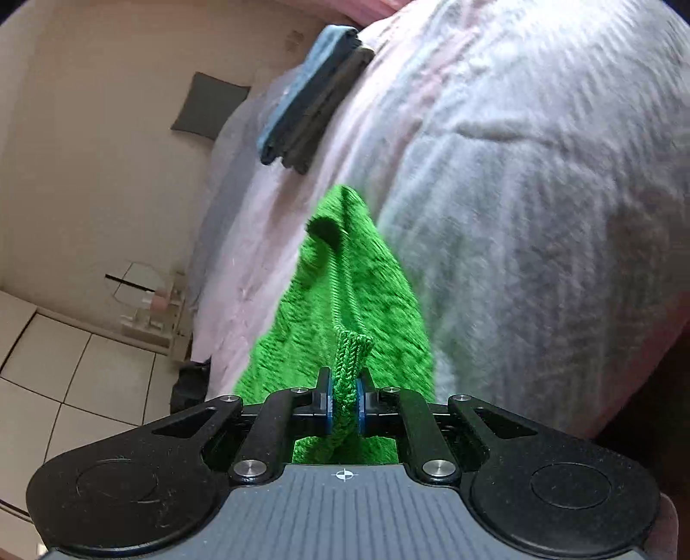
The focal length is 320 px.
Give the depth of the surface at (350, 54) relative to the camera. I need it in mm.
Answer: 464 millimetres
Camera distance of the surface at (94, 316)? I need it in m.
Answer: 2.092 metres
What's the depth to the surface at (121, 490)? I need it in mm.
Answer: 41 millimetres
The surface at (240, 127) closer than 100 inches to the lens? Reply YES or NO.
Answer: YES
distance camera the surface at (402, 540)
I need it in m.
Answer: 0.039 metres
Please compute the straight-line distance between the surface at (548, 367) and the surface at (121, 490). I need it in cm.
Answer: 13.2 centimetres
